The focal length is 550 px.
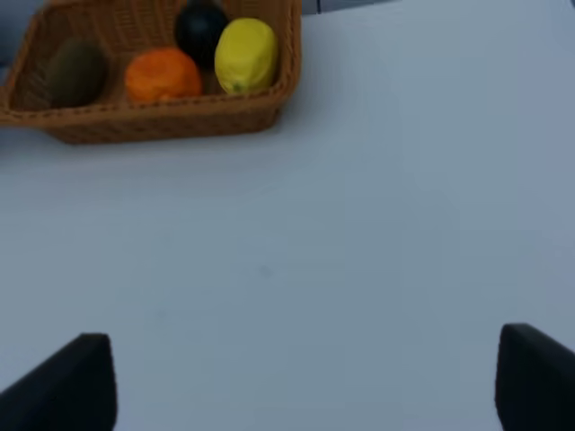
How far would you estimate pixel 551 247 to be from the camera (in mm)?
445

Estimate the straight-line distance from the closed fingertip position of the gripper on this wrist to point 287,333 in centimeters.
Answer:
30.8

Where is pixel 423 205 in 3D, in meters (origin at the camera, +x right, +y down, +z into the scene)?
(0.118, -0.010, 0.481)

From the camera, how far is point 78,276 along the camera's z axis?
1.550 feet

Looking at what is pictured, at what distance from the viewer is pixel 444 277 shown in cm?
43.8

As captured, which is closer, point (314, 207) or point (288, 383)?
point (288, 383)

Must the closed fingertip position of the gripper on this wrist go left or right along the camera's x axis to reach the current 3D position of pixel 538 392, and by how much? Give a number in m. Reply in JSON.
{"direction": "right", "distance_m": 0.043}

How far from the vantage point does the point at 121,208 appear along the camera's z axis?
51.3 cm

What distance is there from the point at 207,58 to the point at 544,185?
0.359m

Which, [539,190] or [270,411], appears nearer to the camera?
[270,411]

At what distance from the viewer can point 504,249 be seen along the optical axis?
0.447m

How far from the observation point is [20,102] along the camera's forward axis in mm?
539

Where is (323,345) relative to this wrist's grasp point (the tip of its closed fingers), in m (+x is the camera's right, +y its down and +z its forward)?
(0.023, 0.067, 0.294)

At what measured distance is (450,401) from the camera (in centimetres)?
38.5

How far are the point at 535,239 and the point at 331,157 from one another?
19.2 cm

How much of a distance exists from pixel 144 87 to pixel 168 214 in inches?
5.07

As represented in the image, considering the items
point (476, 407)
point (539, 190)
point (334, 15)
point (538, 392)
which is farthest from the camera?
point (334, 15)

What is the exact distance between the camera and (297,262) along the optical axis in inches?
18.04

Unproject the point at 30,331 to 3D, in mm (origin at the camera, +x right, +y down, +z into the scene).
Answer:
(-208, 92, 443)

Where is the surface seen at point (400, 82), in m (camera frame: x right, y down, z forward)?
(0.116, -0.141, 0.576)

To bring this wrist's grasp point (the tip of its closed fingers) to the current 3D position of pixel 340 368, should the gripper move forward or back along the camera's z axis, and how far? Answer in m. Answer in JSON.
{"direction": "forward", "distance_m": 0.282}

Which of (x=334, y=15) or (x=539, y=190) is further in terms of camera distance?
(x=334, y=15)

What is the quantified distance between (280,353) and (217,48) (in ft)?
1.010

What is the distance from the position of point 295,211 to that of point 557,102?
28.0cm

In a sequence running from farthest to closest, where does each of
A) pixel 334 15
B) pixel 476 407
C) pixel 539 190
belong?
pixel 334 15, pixel 539 190, pixel 476 407

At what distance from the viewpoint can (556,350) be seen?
10.2 cm

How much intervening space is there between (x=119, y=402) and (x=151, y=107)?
252 mm
